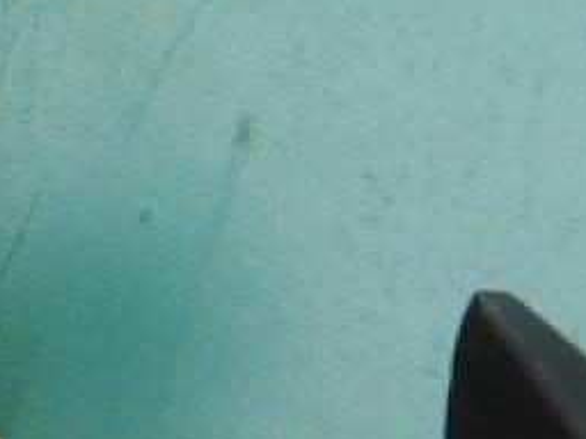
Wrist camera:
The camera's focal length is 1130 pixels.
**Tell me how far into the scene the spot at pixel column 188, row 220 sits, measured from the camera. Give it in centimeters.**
33.0

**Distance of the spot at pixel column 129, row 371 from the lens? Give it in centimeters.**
32.6

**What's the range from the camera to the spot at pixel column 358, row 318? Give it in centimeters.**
33.6

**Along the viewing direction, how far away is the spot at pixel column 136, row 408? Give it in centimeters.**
32.6

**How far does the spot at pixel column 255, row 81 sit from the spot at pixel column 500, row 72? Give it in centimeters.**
7.4

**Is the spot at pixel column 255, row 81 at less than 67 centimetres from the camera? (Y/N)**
Y.

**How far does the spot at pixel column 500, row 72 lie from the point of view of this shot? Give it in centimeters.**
34.5

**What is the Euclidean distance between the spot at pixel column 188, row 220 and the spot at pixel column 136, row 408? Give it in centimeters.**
5.4

